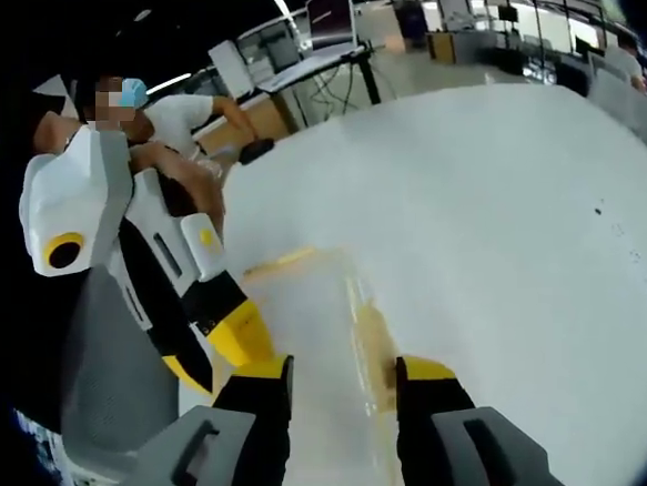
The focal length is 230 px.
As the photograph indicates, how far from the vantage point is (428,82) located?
100.05 inches

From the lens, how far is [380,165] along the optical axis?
326 millimetres

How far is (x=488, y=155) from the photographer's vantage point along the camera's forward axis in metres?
0.258

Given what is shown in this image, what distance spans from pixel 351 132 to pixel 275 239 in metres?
0.279

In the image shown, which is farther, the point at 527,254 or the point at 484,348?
the point at 527,254

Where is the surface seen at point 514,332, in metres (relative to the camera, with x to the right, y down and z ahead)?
(0.151, 0.070, 0.131)

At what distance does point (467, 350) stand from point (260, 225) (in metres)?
0.309

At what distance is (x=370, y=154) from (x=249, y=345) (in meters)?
0.337

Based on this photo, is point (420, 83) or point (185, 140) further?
point (420, 83)

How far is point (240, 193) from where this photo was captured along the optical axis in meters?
0.450

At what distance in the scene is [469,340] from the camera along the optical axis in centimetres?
14.6

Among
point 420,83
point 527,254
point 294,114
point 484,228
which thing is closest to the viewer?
point 527,254

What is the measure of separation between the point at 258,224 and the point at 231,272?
8.5 cm

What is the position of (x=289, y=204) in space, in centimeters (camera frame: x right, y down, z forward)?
(-5.2, -5.7, 34.8)

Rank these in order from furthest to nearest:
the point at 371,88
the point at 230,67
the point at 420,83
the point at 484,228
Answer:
the point at 230,67
the point at 420,83
the point at 371,88
the point at 484,228

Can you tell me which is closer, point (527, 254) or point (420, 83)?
point (527, 254)

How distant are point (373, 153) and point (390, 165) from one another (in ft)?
0.167

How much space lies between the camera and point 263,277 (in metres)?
0.276

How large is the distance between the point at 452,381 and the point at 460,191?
23.3cm

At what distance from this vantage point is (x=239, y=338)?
98 millimetres

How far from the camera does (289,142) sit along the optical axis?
52.8cm

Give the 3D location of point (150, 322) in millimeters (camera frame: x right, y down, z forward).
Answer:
(-119, 51, 121)

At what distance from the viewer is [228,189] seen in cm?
49.7
